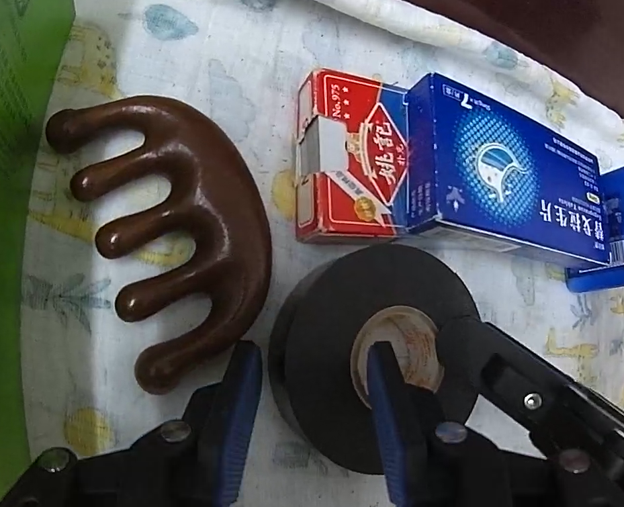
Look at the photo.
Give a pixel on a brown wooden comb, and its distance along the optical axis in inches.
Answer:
(232, 225), 5 in
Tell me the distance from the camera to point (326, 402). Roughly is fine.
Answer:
About 4 in
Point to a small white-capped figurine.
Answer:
Not in this picture
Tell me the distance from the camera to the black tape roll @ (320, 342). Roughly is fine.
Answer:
About 5 in
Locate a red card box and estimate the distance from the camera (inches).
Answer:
(347, 161), 5 in
